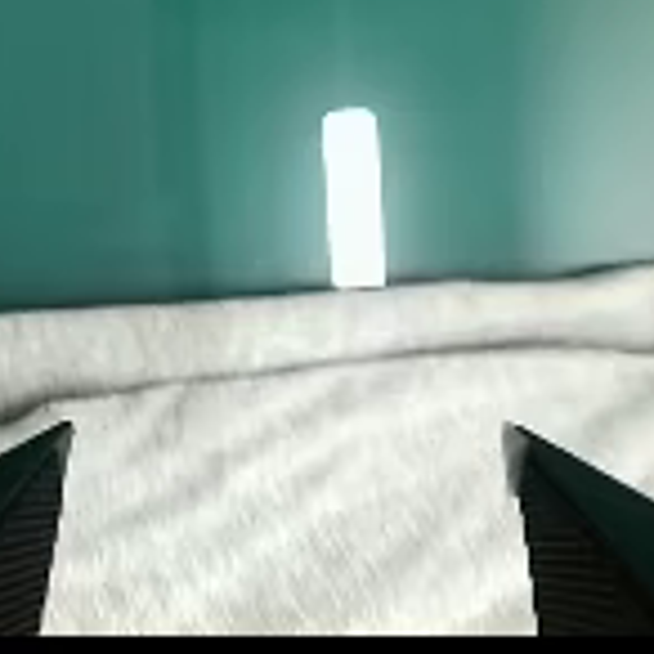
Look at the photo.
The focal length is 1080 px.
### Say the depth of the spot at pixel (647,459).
427 millimetres

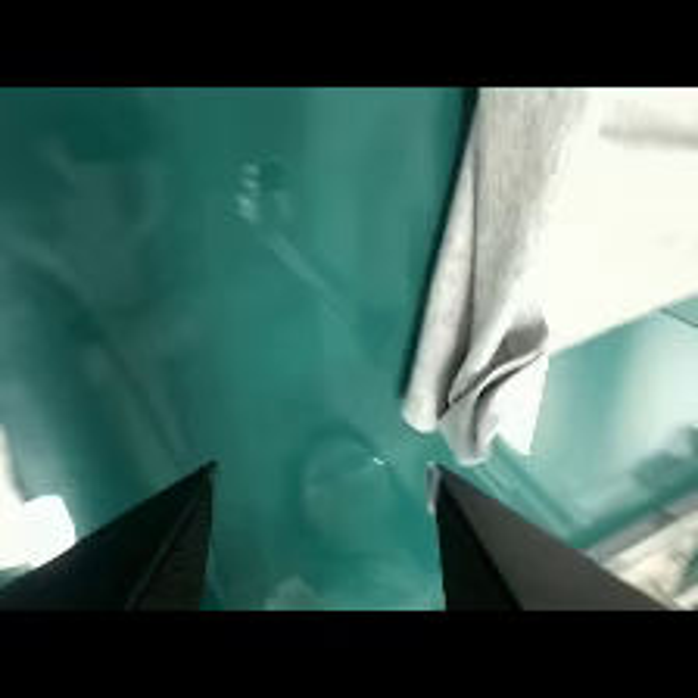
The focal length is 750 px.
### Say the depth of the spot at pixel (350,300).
277 millimetres

